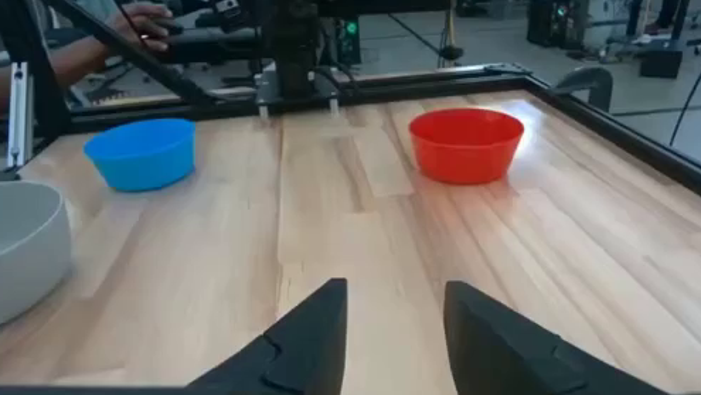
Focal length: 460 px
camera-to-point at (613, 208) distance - 403 mm
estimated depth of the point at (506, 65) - 796 mm
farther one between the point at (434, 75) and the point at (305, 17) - The point at (434, 75)
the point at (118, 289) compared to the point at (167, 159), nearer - The point at (118, 289)
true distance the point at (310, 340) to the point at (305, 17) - 639 mm
